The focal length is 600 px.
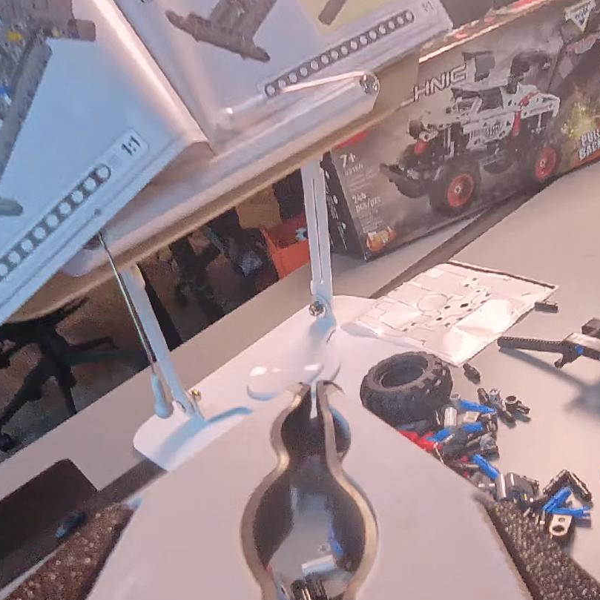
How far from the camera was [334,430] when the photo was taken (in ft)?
0.39

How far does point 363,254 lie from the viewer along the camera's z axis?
0.61 m

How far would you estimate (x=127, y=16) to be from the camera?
0.36 metres

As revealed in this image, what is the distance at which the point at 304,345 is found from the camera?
0.47 meters

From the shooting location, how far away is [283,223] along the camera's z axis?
8.421ft

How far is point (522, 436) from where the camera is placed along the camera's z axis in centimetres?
30.8

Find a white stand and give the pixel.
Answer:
[268, 384]

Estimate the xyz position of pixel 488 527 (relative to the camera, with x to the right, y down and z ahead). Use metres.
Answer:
(0.029, 0.036, 0.086)

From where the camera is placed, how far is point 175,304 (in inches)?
109.79

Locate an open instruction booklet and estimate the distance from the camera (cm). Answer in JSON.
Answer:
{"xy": [44, 91], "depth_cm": 31.5}

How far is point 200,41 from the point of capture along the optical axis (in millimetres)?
365
